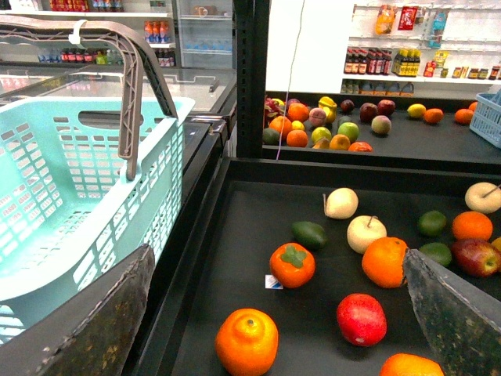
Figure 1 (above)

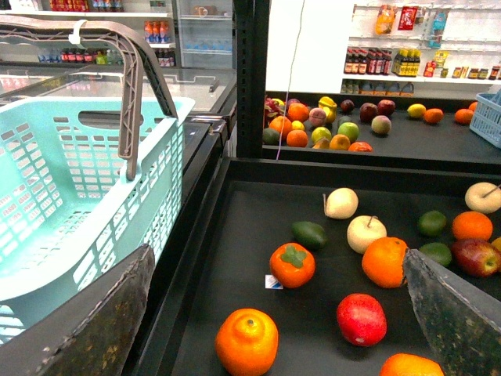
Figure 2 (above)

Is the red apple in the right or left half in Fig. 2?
Right

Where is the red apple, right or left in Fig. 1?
Right

